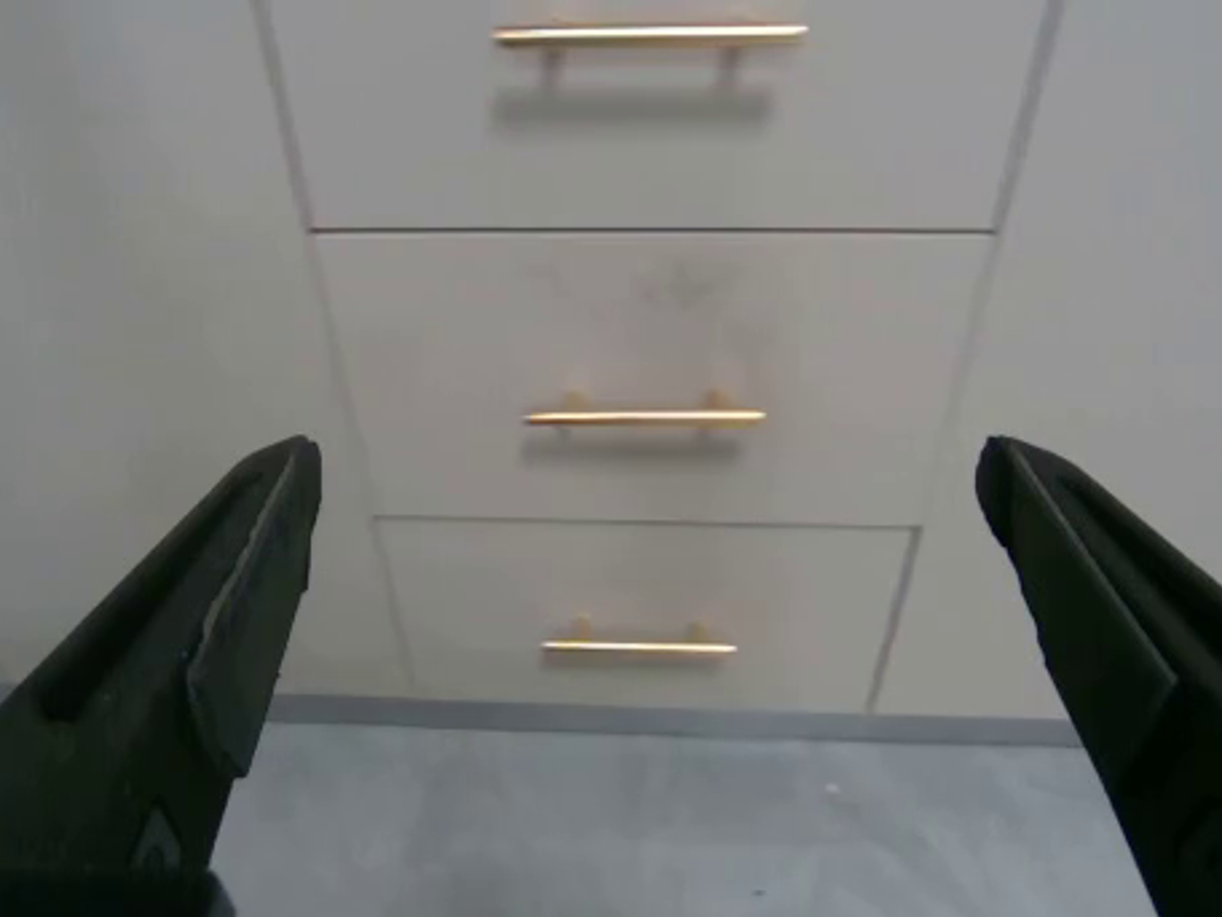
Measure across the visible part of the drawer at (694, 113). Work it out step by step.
True span ~ 38.8 cm
Endpoints: (296, 113), (1016, 113)
Apparent span = 1016 - 296 = 720 px
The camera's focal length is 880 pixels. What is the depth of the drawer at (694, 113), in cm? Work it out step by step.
Distance = focal length * true span / apparent span = 880 * 38.8 / 720 = 47.4 cm
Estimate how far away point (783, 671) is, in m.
0.779
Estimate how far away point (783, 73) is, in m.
0.456
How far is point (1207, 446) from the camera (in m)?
0.586
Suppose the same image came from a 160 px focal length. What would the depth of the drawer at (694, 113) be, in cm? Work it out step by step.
Distance = focal length * true span / apparent span = 160 * 38.8 / 720 = 8.6 cm
